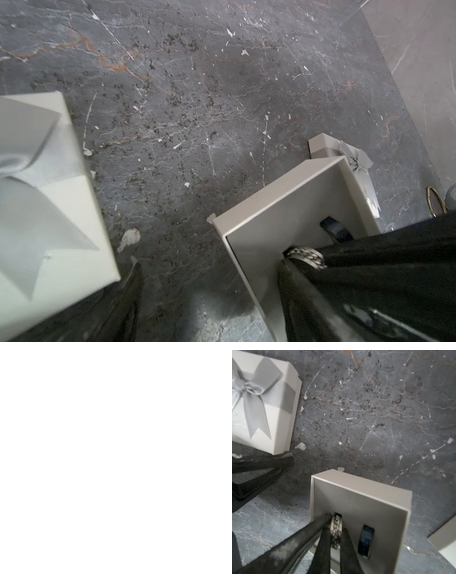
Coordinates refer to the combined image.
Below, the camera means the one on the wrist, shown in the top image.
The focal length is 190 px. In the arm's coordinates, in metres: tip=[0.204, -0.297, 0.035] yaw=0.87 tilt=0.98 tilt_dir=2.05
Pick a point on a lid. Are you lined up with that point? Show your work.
Lid: at (9, 195)
Spot straight below the gripper: (190, 272)
Gap right in the picture ≈ -0.078 m
Gap up in the picture ≈ 0.024 m
Picture right, in the arm's axes = (cos(yaw), sin(yaw)) = (cos(0.87), sin(0.87)) = (0.645, 0.764)
Picture up, in the arm's axes = (-sin(yaw), cos(yaw)) = (-0.764, 0.645)
Move = gap right × picture right + gap up × picture up = -0.078 × (0.645, 0.764) + 0.024 × (-0.764, 0.645) = (-0.069, -0.044) m
Target = tip + move = (0.204, -0.297) + (-0.069, -0.044) = (0.135, -0.341) m
Length of the move = √((-0.069)² + (-0.044)²) = 0.082 m
Lined up (within 0.02 m)? 0.082 ≥ 0.02, so no
